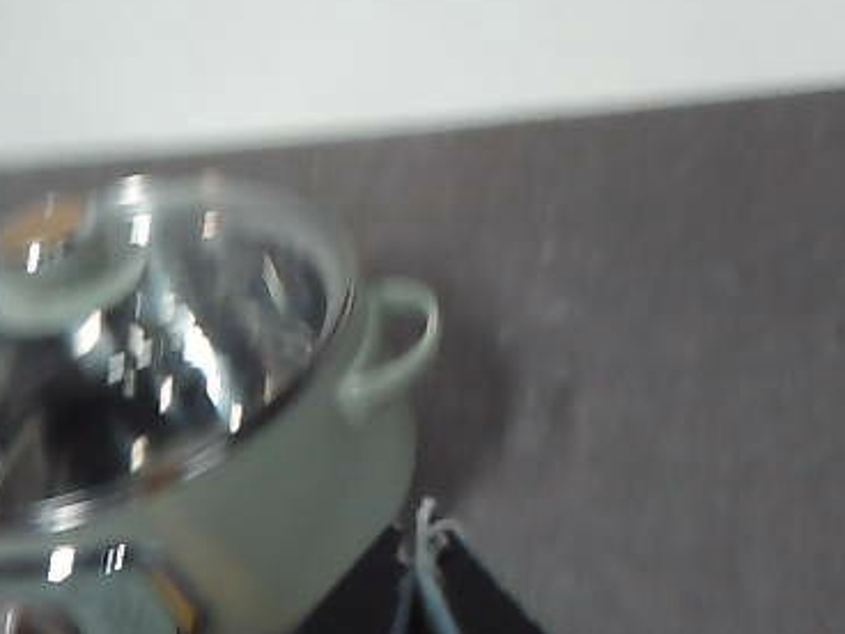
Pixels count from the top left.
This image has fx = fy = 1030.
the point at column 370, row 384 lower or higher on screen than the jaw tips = higher
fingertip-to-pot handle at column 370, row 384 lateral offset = left 2.2 centimetres
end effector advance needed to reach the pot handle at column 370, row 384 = 27.5 centimetres
